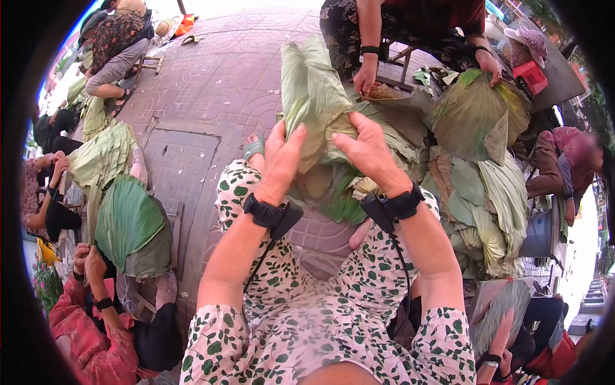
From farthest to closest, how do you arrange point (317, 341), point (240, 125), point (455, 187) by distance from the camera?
1. point (240, 125)
2. point (455, 187)
3. point (317, 341)

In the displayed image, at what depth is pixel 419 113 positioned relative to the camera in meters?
0.64

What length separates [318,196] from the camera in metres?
0.33

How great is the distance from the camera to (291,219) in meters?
0.33

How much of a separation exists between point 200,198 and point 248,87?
0.57m

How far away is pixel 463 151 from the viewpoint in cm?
49.6

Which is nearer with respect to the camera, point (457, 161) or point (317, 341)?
point (317, 341)

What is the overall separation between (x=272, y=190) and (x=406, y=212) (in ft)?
0.64

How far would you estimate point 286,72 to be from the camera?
0.30 meters

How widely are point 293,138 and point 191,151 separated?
69.6cm

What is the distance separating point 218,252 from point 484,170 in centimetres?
84.7

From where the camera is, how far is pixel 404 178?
10.15 inches

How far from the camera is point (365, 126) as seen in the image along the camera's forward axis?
25.5cm

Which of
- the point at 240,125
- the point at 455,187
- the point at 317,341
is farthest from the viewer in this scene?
the point at 240,125

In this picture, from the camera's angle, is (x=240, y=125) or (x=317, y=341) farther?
(x=240, y=125)

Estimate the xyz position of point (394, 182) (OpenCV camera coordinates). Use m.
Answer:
(0.097, -0.026, 0.253)

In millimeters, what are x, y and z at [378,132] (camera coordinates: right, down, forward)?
(78, -95, 254)

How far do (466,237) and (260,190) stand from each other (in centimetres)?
71.7

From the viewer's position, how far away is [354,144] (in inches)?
10.20

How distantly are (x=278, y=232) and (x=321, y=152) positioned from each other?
0.499 feet

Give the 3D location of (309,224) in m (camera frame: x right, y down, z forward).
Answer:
(-0.044, 0.080, 0.708)

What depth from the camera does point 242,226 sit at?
275 mm
